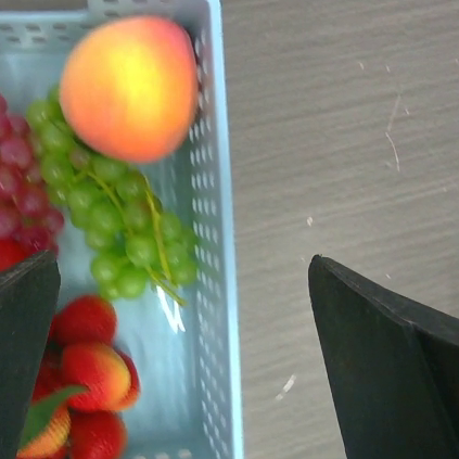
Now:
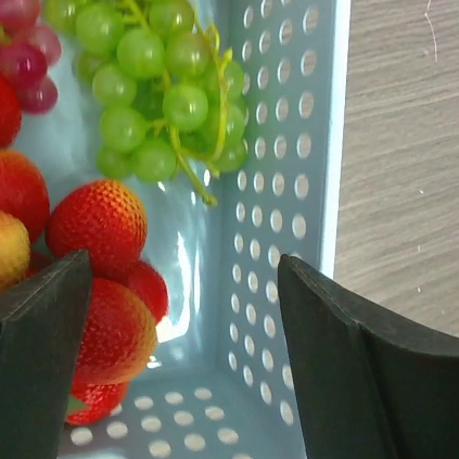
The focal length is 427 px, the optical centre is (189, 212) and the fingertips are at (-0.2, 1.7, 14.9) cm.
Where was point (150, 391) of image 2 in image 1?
[145, 450]
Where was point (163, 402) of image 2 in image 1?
out of view
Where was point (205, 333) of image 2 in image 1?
[189, 404]
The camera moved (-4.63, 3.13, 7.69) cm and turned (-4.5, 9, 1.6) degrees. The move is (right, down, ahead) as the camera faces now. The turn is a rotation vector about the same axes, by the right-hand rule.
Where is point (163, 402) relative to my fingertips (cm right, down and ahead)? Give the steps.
Match in image 1: out of view, so can't triangulate
Depth ≈ 20.3 cm
Right of the camera = (x - centre x) × depth / focal length = (163 - 189) × 20.3 / 427 = -1.2 cm
Down from the camera = (y - centre y) × depth / focal length = (402 - 212) × 20.3 / 427 = 9.0 cm
Offset = (right, down, depth) - fingertips = (-1.2, 9.0, 20.3) - (-0.2, 1.7, 14.9) = (-1.0, 7.3, 5.4) cm
Would closing now pinch that exact spot? no
